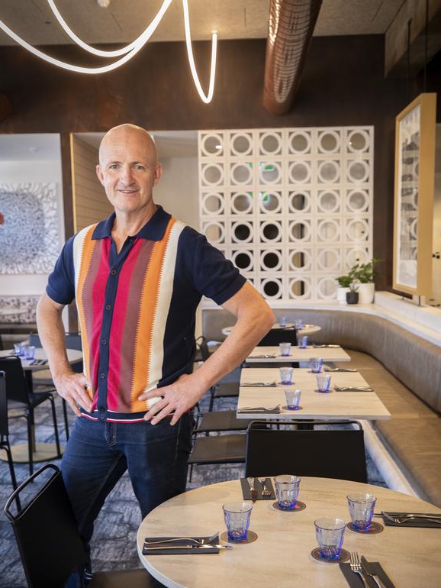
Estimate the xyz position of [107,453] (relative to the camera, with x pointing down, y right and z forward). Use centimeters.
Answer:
(48, -34, 179)

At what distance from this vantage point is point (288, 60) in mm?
5138

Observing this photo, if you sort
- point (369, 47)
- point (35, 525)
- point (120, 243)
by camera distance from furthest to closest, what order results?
point (369, 47) > point (120, 243) > point (35, 525)

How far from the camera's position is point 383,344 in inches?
222

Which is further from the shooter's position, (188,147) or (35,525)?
(188,147)

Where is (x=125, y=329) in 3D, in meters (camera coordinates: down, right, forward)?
(0.10, -0.28, 1.75)

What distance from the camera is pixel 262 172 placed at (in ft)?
23.6

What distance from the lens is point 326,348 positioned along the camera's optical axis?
473cm

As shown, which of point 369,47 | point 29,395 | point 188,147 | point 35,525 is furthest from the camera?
point 188,147

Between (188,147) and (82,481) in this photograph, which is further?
(188,147)

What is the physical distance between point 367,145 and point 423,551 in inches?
246

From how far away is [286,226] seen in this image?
7272mm

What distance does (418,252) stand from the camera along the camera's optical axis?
524 centimetres

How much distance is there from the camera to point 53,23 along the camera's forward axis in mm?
6537

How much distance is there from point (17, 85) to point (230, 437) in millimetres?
5607

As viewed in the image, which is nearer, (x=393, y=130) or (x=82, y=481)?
(x=82, y=481)

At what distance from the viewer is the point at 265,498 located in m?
1.75

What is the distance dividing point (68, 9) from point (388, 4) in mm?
3269

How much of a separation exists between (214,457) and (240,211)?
14.9 feet

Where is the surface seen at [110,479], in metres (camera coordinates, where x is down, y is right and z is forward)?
(0.58, -0.35, 1.84)

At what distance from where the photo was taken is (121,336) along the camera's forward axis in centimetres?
174

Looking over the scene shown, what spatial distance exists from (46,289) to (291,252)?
551 cm

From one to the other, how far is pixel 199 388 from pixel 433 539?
28.3 inches
